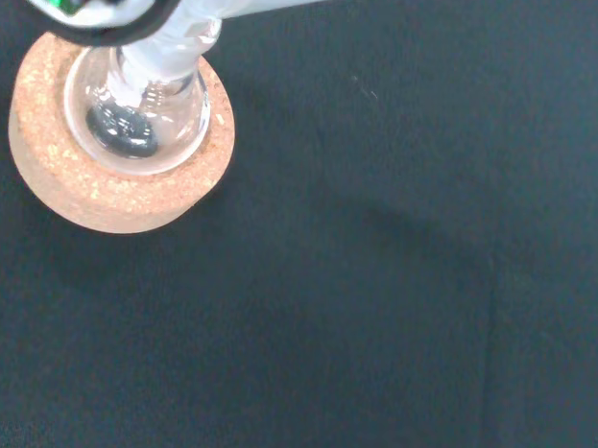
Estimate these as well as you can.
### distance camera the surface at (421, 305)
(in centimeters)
Roughly 29.6 cm.

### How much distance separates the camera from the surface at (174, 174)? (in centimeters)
Roughly 21.1 cm.

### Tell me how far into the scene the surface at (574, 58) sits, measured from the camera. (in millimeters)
Roughly 424 mm.

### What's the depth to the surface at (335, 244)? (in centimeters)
Roughly 27.9 cm.

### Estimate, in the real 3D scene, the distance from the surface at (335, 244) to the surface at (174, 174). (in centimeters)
Roughly 9.7 cm.

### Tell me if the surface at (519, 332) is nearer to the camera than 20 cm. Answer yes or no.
No.

